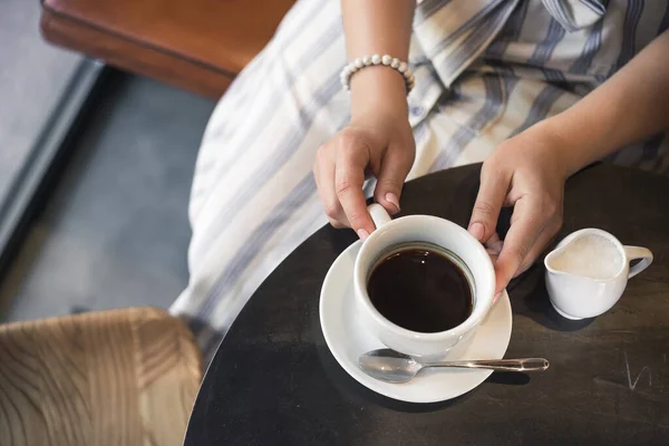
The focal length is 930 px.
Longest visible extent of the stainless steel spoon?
5.4 in

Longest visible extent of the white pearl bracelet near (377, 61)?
2.4 in

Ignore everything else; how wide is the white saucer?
5.4 in

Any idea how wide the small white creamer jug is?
3.1 in

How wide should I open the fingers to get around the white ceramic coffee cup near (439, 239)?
3.9 in

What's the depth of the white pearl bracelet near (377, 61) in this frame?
32.5 in

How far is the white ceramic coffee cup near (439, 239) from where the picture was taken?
26.9 in

